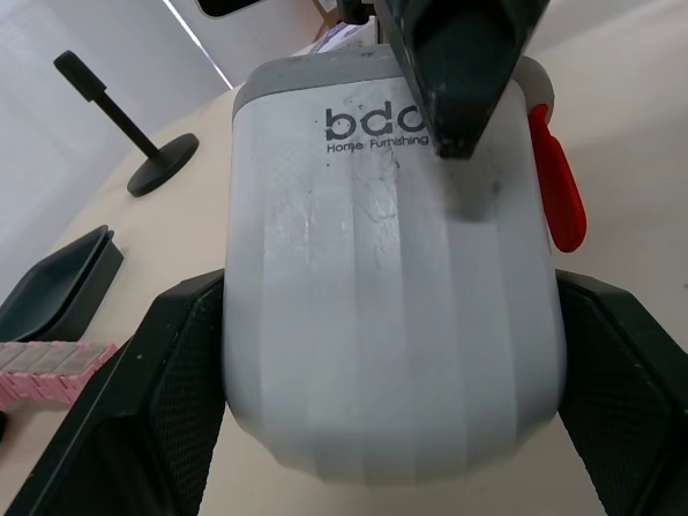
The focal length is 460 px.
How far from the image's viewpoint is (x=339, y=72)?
0.091m

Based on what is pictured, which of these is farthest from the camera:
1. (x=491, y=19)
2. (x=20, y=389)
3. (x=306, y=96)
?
(x=20, y=389)

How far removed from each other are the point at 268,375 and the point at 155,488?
0.85 inches

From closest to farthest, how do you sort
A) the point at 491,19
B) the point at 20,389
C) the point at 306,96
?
the point at 491,19 < the point at 306,96 < the point at 20,389

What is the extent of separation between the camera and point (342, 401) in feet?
0.226

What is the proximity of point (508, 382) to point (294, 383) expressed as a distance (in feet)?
0.106

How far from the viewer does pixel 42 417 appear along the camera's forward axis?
0.284 meters

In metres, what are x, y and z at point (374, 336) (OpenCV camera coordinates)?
(0.005, 0.012, 0.070)

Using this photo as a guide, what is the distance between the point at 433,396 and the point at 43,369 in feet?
0.888

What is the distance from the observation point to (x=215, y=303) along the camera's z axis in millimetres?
84

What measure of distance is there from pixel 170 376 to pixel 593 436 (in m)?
0.066

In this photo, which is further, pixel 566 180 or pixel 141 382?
pixel 566 180

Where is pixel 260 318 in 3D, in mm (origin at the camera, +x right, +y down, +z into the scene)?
(-14, 10, 75)

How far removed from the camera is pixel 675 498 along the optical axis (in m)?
0.058

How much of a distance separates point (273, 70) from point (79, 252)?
0.358m

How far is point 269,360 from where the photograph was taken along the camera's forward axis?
0.237 feet

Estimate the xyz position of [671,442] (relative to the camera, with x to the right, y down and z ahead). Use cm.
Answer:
(4.2, 2.4, 5.7)

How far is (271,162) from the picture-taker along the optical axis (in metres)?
0.086

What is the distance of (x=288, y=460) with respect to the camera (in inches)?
2.94

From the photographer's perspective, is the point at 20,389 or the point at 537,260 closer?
the point at 537,260

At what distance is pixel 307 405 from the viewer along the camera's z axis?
70 millimetres

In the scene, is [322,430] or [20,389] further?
[20,389]

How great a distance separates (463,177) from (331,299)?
0.099 feet
